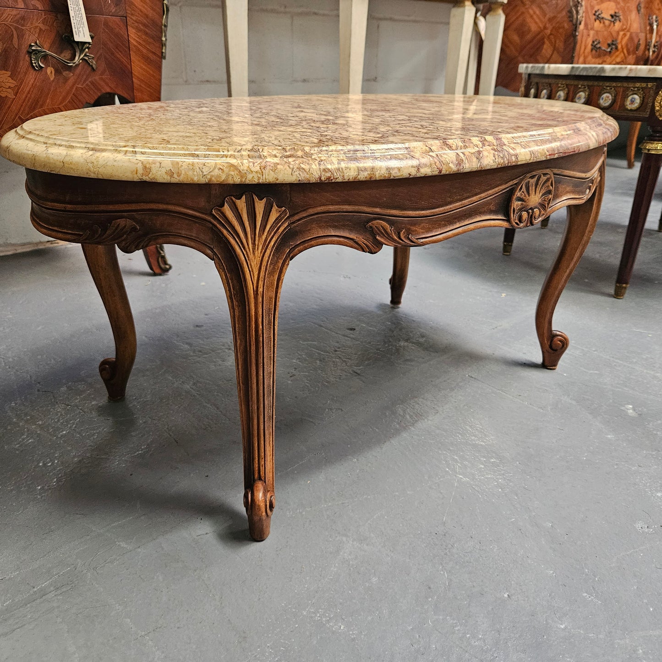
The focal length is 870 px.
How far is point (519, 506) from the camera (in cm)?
120.4
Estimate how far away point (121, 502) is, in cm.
120.9
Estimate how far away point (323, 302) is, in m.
1.85
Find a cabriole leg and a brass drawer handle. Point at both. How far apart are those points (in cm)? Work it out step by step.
Cabriole leg: pixel (254, 334), depth ≈ 106.2 cm
Brass drawer handle: pixel (77, 57), depth ≈ 174.9 cm
Offset across the image ≈ 68.8 cm
Depth offset = 174.9 − 106.2 = 68.7 cm
Straight-line distance = √(offset across the image² + depth offset²) = √(68.8² + 68.7²) = 97.2 cm
